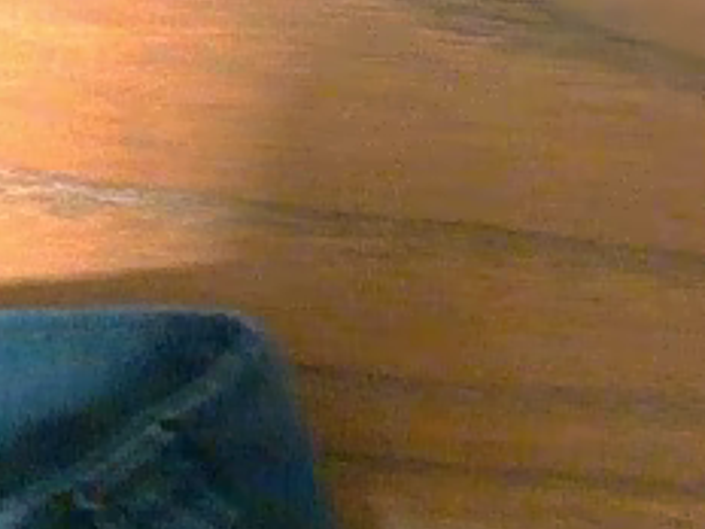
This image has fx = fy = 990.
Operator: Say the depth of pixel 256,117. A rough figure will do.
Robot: Around 13 centimeters
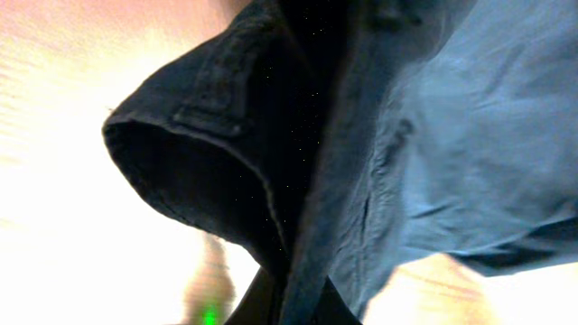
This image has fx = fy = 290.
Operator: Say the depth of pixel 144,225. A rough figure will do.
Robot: Around 24 centimeters
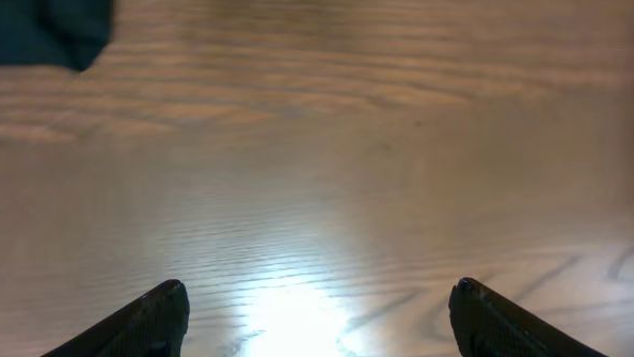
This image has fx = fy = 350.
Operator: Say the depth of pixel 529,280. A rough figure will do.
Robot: Around 37 centimeters
